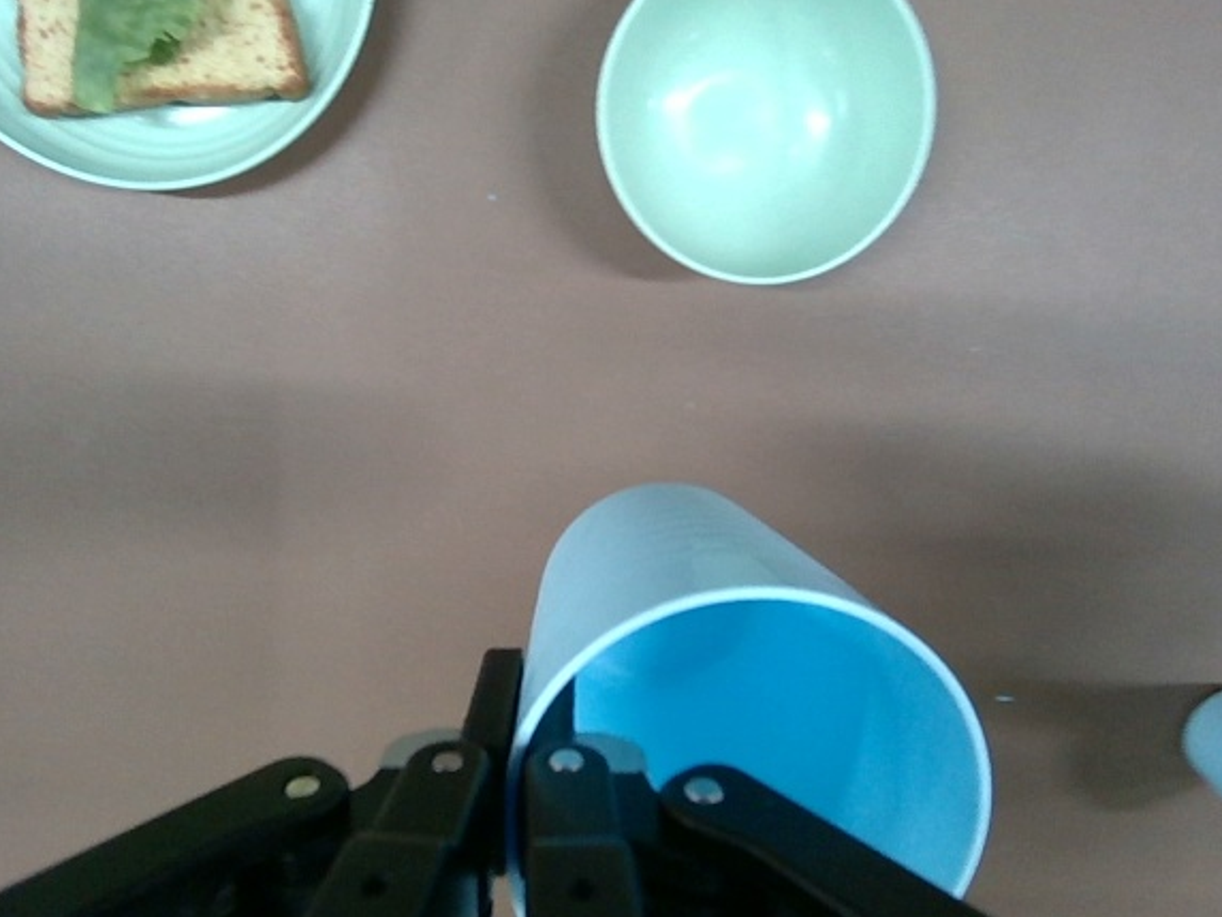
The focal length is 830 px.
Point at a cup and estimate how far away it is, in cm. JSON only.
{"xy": [708, 646], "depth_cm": 20.5}
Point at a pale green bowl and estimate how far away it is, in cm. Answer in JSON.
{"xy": [770, 101], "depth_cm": 36.8}
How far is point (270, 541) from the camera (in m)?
0.408
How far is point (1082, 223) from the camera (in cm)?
39.6
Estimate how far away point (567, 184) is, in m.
0.381
